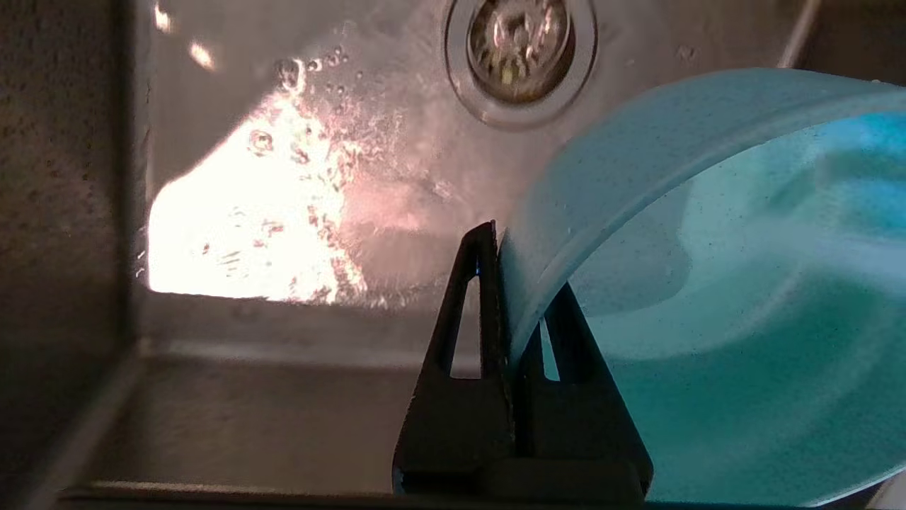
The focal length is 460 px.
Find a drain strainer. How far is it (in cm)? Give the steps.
Location: (520, 41)
Edge pixels: (447, 63), (591, 63)
Size in pixels = 591 - 447 = 144 px
Physical size: about 10.5 cm
Depth = focal length * physical size / size in pixels = 460 * 10.5 / 144 = 33.5 cm
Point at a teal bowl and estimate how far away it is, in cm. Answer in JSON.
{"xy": [712, 217], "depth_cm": 13.8}
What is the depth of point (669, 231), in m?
0.142
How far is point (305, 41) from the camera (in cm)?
29.7
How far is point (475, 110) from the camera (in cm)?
32.7
